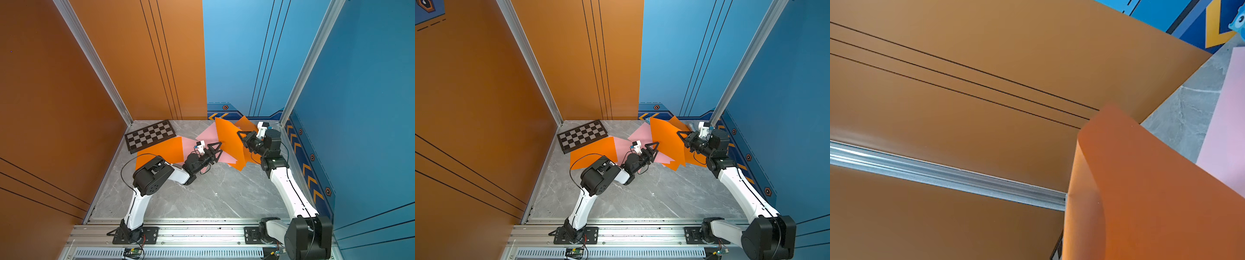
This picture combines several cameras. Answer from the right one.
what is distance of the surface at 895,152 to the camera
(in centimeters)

87.5 centimeters

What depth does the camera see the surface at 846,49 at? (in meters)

0.601 meters

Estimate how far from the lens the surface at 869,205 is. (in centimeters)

84.2 centimeters

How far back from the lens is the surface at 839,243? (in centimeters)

78.1 centimeters

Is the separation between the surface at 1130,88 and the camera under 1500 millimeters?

yes

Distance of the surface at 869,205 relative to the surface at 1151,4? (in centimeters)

78.2 centimeters

